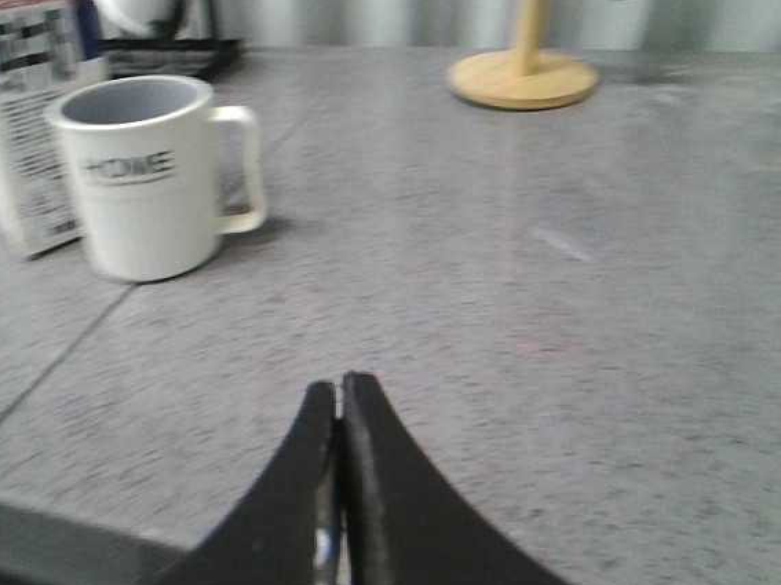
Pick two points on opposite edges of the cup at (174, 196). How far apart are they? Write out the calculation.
Physical size ~ 11.6 cm
Edges: (140, 75), (195, 267)
Size in the image = sqrt((195 - 140)**2 + (267 - 75)**2) = 200 px
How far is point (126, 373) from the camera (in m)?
0.316
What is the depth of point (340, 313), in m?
0.345
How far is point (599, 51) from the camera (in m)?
0.703
